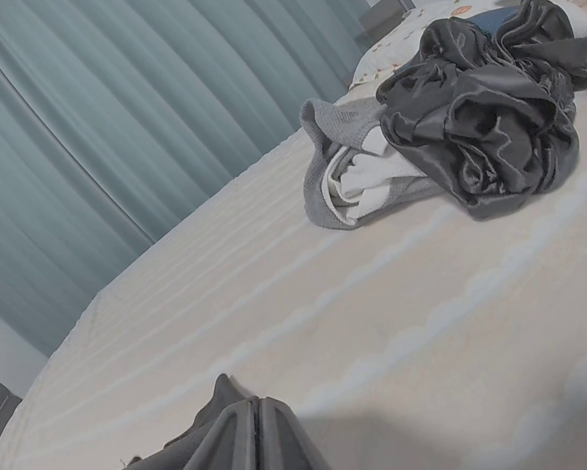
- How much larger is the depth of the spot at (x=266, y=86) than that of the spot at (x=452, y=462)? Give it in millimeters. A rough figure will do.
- 1203 mm
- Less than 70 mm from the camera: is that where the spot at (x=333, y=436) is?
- no
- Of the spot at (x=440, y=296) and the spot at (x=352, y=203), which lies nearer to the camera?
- the spot at (x=440, y=296)
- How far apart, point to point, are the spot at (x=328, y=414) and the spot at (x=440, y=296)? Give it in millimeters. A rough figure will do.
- 96 mm
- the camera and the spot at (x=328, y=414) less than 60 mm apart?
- no
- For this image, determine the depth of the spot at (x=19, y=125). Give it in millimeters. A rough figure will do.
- 1034 mm
